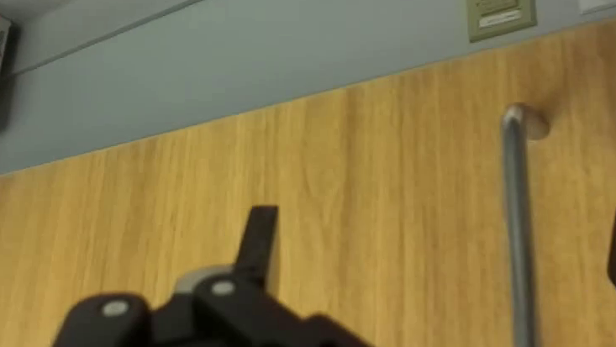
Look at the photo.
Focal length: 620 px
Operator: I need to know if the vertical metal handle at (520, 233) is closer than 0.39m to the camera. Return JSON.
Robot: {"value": true}
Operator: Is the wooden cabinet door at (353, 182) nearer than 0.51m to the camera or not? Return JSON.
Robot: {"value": true}
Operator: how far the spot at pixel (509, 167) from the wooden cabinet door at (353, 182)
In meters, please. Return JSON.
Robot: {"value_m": 0.071}
